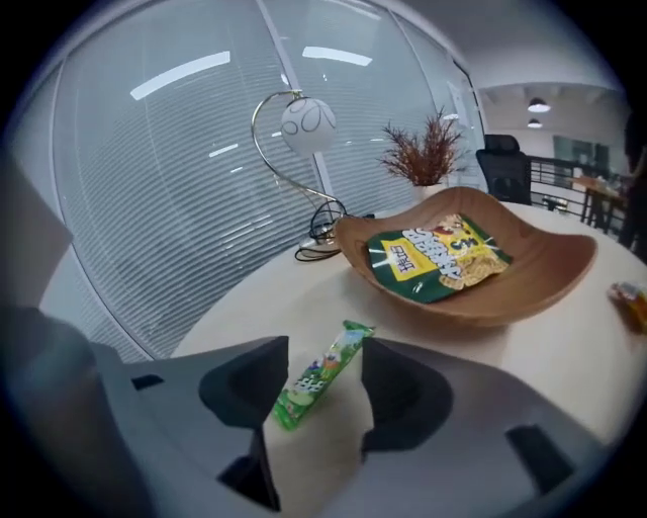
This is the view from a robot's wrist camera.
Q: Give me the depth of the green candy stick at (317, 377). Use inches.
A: About 4.2 inches.
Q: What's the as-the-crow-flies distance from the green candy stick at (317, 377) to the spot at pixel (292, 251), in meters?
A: About 0.350 meters.
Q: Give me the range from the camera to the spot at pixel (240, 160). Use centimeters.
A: About 41.0 centimeters.
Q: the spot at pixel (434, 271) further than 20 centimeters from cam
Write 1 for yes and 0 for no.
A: 0
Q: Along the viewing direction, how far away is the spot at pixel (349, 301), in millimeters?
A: About 188 millimeters.
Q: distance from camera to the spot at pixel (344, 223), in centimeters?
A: About 17.3 centimeters.
